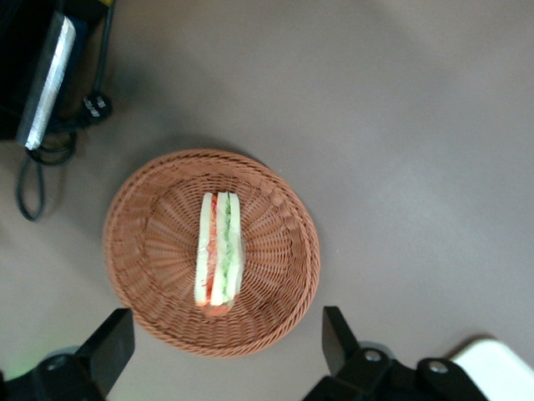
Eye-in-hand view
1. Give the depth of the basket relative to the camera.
47.7cm.
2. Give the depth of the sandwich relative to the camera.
38.5cm.
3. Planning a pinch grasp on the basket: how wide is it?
28.8cm.
